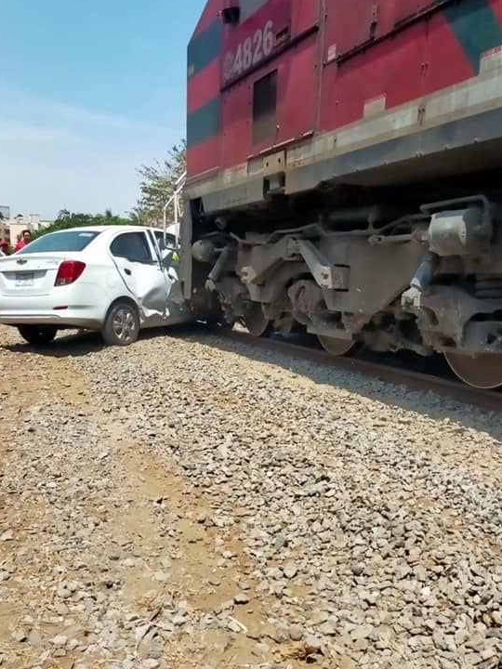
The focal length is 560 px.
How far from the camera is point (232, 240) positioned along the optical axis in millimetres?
8479

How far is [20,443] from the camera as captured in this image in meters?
4.43

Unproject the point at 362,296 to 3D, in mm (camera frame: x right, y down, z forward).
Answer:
(1092, -369, 5530)

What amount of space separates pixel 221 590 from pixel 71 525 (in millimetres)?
1010

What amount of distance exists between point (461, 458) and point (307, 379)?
2382mm

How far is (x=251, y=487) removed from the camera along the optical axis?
342cm

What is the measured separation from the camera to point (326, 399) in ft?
16.2

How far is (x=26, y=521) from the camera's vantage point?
3196mm

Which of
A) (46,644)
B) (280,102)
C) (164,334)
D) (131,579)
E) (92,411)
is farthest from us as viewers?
(164,334)

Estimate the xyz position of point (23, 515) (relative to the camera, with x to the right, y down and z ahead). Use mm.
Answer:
(-1319, 1050, 3274)

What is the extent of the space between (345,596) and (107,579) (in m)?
1.11

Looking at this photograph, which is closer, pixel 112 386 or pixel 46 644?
pixel 46 644

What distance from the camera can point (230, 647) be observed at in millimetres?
2239

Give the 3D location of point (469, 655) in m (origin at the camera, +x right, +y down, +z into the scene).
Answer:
(0.83, 1.21, 2.08)

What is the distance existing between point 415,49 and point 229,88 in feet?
12.7

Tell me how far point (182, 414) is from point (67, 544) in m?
1.91

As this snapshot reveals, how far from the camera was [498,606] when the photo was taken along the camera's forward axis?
89.1 inches

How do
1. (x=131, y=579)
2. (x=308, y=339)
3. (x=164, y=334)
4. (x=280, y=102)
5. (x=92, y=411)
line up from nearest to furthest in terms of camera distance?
(x=131, y=579), (x=92, y=411), (x=280, y=102), (x=308, y=339), (x=164, y=334)

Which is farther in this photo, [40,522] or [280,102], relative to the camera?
[280,102]

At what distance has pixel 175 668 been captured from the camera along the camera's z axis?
212 cm

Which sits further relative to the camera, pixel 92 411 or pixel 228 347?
pixel 228 347

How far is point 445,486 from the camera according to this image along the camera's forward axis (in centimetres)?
313

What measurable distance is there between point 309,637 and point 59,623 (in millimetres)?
1054
